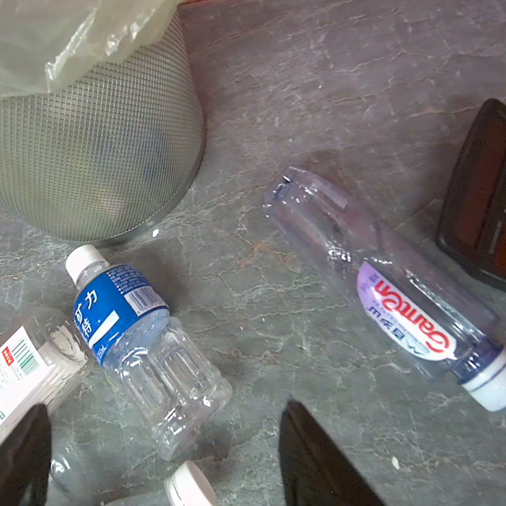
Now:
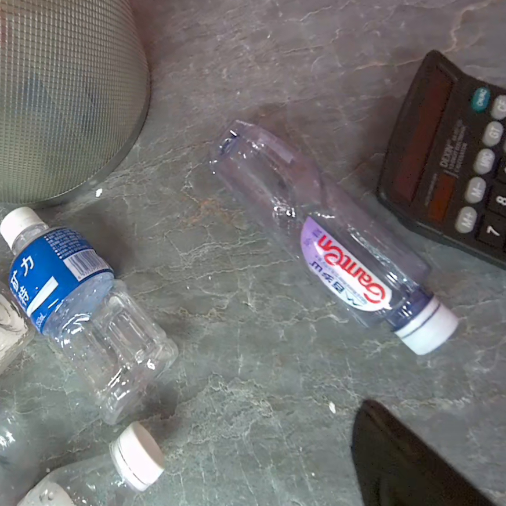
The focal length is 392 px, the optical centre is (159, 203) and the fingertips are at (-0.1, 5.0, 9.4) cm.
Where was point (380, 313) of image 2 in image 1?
[444, 363]
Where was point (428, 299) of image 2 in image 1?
[497, 351]
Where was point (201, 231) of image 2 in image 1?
[254, 273]
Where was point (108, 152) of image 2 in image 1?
[166, 196]
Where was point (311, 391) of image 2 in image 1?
[372, 444]
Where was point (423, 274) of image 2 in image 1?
[491, 325]
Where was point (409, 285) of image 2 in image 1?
[475, 335]
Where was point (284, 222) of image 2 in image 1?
[340, 266]
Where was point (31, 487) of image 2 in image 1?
out of view
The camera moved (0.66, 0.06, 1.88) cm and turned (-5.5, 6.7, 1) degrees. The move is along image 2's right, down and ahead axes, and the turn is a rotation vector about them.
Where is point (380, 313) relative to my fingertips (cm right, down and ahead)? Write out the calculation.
Same point in image 1: (444, 363)
Lens distortion: small
Corrected for the turn = (444, 363) rotated by (5.5, -6.7, -1) degrees = (374, 307)
Parallax in x = 374 - 380 = -6 px, too small to triangulate
Depth by eye ~ 23.1 cm
Right of the camera ~ 13.1 cm
Down from the camera ~ 6.0 cm
Offset = (right, down, depth) - fingertips = (13.1, 6.0, 23.1) - (-0.1, 5.0, 9.4) = (13.2, 1.0, 13.7) cm
Between the fingers? no
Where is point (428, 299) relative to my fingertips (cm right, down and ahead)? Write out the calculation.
Same point in image 1: (497, 351)
Lens distortion: small
Corrected for the turn = (497, 351) rotated by (5.5, -6.7, -1) degrees = (418, 294)
Parallax in x = 418 - 428 = -10 px
Pixels from centre = 418 - 159 = 259 px
Depth = (focal length * move right - pixels from centre * move ahead) / parallax = (392 * 0.66 - 259 * 1.88) / (-10) = (258.72 - 486.92) / (-10) = -228.2 / (-10) = 22.8 cm
Right of the camera ~ 15.7 cm
Down from the camera ~ 5.2 cm
Offset = (right, down, depth) - fingertips = (15.7, 5.2, 22.8) - (-0.1, 5.0, 9.4) = (15.8, 0.2, 13.4) cm
Between the fingers? no
